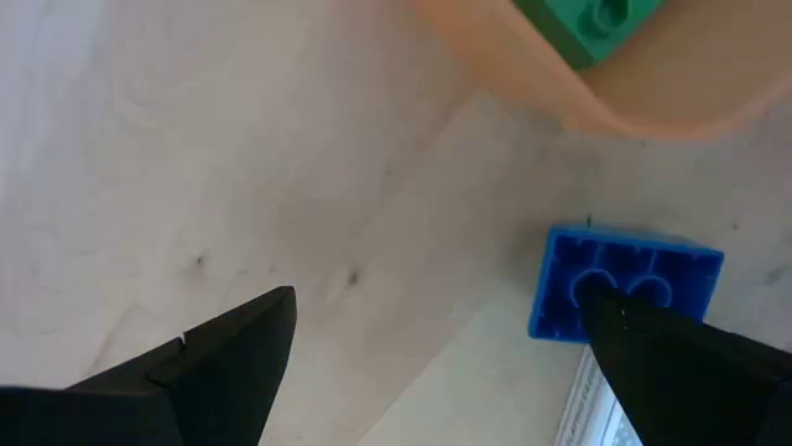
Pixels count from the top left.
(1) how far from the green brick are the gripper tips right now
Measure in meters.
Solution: Roughly 0.077 meters.
